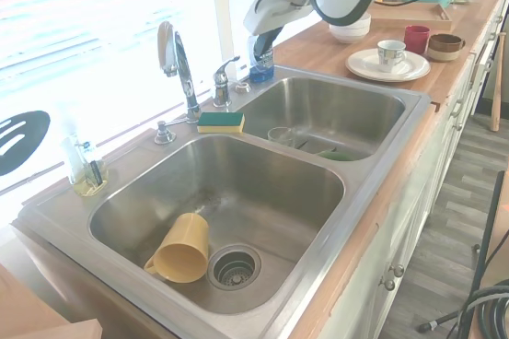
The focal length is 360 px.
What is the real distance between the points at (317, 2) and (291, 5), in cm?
14.4
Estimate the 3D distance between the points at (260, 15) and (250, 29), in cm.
3.4
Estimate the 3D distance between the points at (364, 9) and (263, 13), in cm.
19.0
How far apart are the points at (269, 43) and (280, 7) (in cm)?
13.2
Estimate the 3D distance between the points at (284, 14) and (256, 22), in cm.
7.8
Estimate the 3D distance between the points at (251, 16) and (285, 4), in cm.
7.0
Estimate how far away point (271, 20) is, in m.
0.694
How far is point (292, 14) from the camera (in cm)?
74.5
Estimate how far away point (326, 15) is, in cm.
57.3
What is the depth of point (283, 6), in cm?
68.6
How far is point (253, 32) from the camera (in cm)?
68.4
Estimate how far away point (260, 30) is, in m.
0.697
